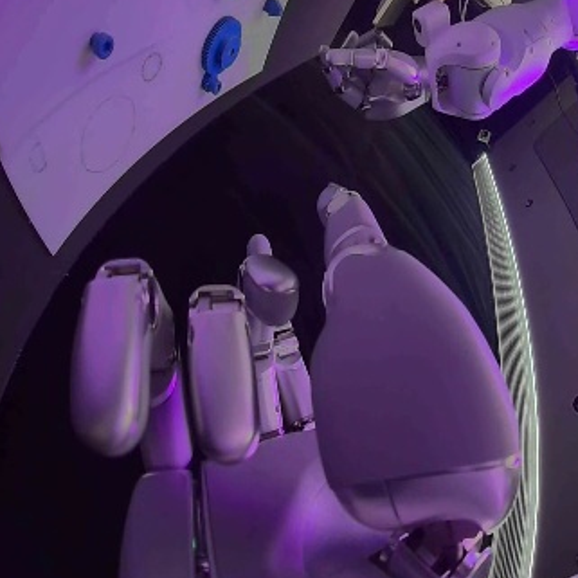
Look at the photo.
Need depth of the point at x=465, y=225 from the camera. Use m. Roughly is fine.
1.5

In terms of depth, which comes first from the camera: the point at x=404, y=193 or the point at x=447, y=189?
point at x=404, y=193

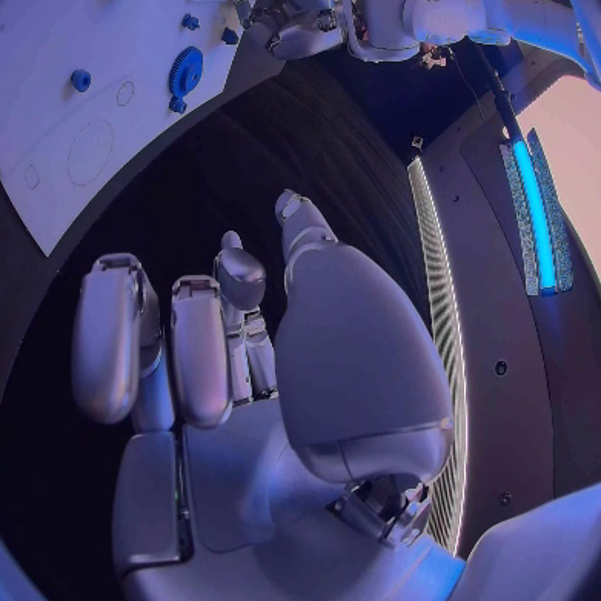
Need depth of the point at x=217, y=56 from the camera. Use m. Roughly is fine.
0.2

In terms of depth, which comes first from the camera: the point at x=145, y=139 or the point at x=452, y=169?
point at x=145, y=139

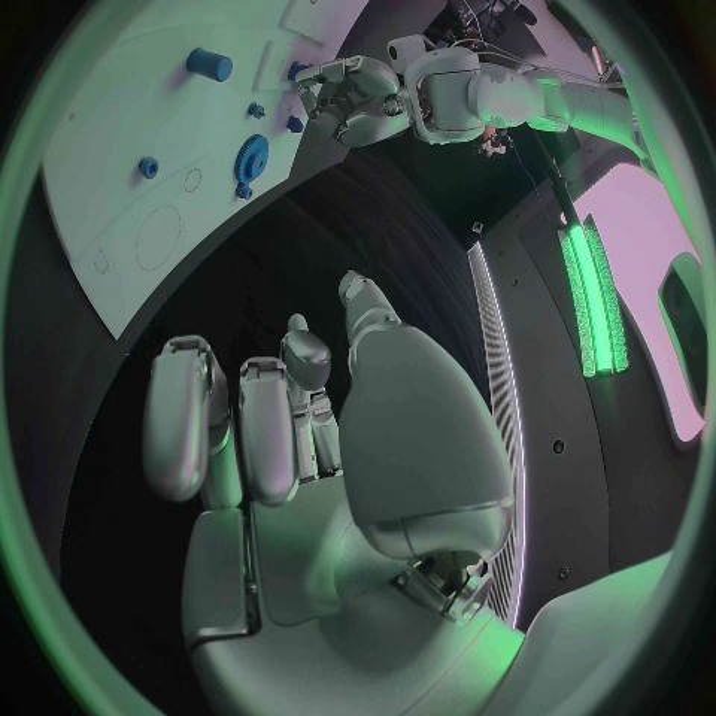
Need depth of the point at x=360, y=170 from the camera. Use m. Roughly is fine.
1.3

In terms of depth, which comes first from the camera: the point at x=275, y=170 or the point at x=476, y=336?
point at x=275, y=170

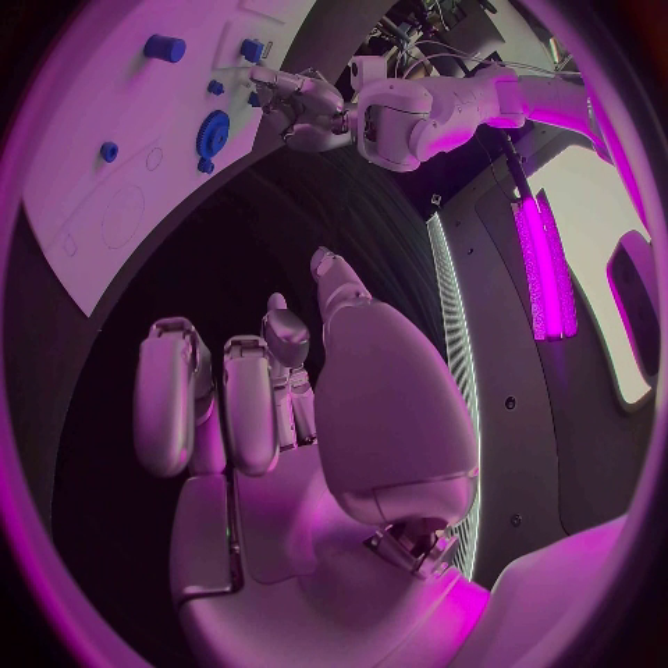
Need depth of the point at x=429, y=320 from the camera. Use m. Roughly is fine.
1.5

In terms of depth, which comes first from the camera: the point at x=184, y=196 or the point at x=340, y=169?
point at x=184, y=196

